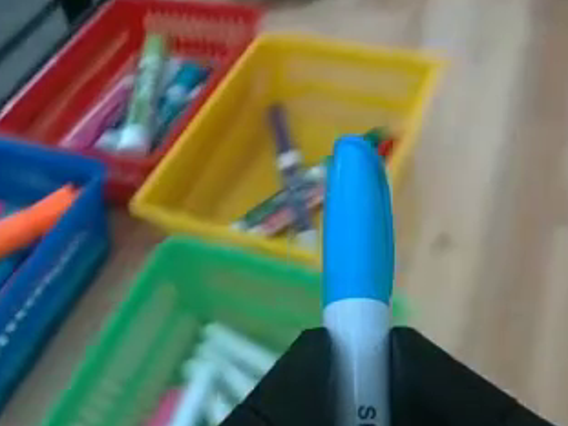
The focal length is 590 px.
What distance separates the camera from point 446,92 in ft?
1.315

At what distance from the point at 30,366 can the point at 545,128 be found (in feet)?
1.067

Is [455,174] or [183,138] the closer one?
[183,138]

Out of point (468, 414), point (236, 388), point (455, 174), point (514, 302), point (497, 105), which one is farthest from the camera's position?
point (497, 105)

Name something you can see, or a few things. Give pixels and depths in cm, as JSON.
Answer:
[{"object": "blue-capped marker", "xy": [358, 269], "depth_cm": 10.5}, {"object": "green tray", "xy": [115, 377], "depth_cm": 24.3}]

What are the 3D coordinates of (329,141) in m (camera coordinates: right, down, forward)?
(0.029, -0.044, 0.378)

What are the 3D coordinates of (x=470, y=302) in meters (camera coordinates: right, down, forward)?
(0.094, 0.045, 0.291)

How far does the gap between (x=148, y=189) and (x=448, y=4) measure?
304 millimetres

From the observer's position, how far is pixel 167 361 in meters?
0.273

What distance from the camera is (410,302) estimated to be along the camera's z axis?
295 mm

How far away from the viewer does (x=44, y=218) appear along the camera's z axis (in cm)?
31.0

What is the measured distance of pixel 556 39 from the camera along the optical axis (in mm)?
423

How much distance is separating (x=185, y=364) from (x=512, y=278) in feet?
0.554

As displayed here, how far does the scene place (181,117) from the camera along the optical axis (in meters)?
0.326

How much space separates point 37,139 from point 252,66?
138 millimetres

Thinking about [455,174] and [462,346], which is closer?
[462,346]

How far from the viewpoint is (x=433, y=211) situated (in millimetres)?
333

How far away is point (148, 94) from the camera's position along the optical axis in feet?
1.250
